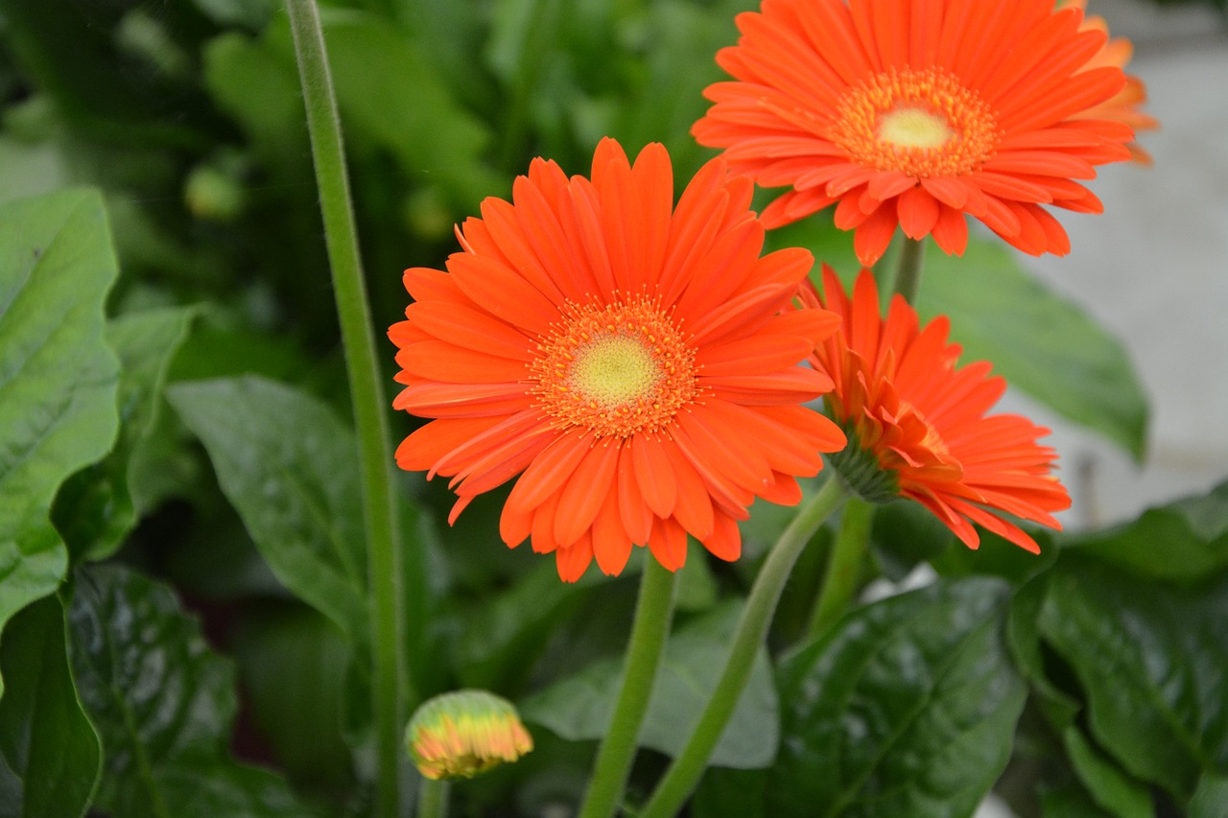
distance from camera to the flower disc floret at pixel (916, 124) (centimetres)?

34.6 cm

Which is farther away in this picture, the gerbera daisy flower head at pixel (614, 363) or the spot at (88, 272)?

The spot at (88, 272)

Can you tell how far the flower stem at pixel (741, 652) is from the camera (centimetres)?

36.8 cm

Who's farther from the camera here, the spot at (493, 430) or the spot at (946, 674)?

The spot at (946, 674)

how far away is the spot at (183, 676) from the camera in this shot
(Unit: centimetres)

45.2 cm

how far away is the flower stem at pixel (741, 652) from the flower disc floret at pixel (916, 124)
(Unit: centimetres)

11.2 cm

